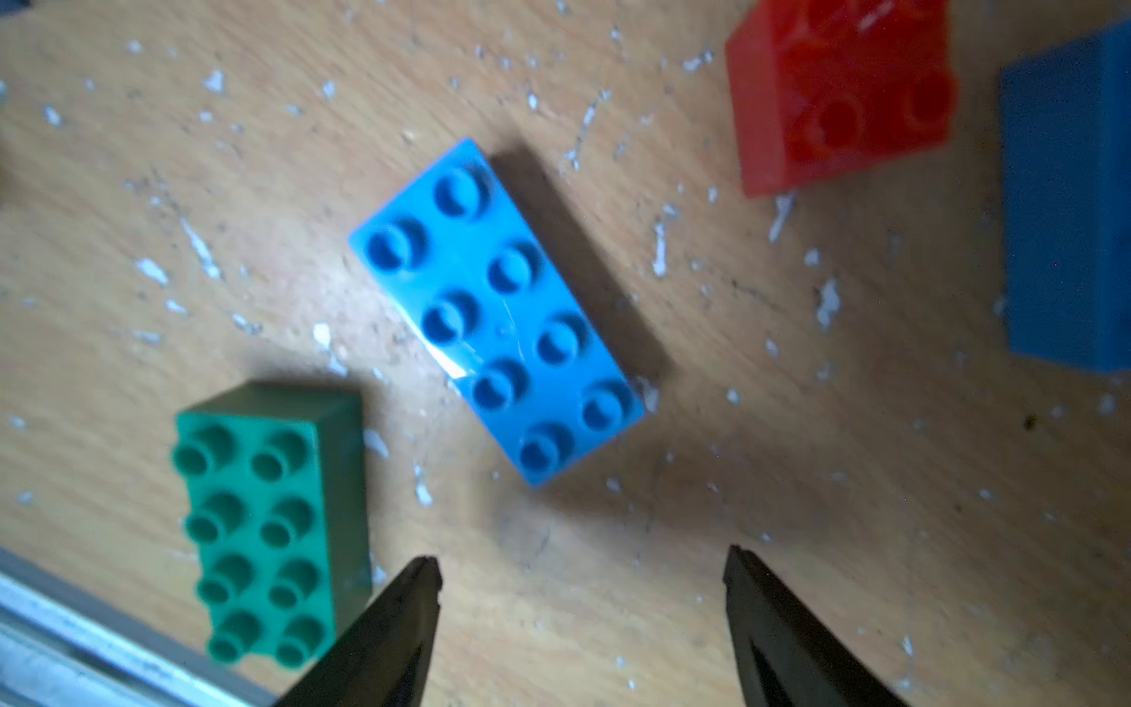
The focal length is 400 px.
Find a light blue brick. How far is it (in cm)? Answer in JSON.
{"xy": [449, 248], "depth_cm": 8.0}
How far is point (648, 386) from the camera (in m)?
0.103
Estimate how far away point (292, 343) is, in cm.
10.2
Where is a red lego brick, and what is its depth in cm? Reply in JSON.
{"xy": [842, 79], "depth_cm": 7.2}
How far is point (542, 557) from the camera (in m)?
0.115
